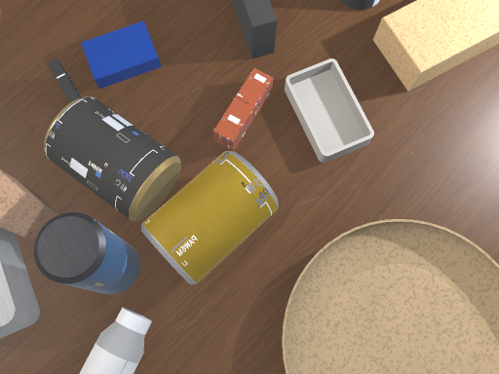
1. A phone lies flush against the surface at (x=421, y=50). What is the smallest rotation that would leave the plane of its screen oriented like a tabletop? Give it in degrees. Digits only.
0
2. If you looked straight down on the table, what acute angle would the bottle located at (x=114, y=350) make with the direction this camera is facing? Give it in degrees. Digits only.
25
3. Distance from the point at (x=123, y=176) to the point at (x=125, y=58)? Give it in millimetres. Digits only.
151
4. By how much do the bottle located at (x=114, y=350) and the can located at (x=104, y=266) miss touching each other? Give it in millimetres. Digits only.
16
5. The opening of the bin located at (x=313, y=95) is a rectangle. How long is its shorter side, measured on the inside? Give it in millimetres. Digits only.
51
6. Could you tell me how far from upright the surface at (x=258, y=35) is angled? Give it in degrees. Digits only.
0
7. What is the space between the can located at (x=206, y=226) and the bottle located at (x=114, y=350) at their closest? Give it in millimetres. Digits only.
48
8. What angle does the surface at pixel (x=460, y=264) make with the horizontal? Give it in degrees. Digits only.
24
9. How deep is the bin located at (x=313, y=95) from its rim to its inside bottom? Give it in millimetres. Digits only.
18
